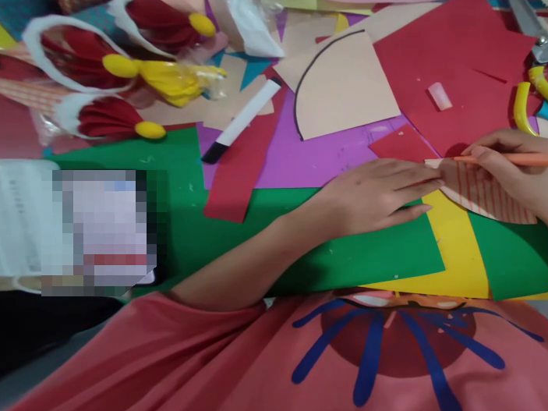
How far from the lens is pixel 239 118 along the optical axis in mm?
278

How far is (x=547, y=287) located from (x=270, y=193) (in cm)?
34.3

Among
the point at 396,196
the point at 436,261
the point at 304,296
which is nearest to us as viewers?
the point at 396,196

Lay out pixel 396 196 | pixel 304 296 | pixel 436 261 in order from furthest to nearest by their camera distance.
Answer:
pixel 304 296 → pixel 436 261 → pixel 396 196

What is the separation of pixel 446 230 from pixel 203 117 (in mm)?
290

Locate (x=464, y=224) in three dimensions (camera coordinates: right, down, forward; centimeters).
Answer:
(18.5, 2.9, 20.7)

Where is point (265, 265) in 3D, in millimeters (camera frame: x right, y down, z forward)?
(-5, 71, 255)

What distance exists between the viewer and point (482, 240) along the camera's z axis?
7.97 inches

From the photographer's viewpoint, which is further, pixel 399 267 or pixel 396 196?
pixel 399 267

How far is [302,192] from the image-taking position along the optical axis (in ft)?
0.903

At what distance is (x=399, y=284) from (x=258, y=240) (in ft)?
0.527

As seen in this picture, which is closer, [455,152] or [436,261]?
[455,152]

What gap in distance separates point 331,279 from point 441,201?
0.170m

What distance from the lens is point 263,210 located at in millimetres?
298

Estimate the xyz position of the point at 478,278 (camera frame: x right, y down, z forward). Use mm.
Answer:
(214, 114, 218)

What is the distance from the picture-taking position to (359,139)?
23.8 cm

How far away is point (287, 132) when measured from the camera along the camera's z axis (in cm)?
27.0

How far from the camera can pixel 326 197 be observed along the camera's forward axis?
0.222m

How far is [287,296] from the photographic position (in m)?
0.314

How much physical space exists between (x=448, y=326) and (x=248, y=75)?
14.11 inches

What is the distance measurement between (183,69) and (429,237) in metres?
0.301

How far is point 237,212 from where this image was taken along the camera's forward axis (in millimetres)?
308

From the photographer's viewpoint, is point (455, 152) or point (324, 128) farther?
point (324, 128)
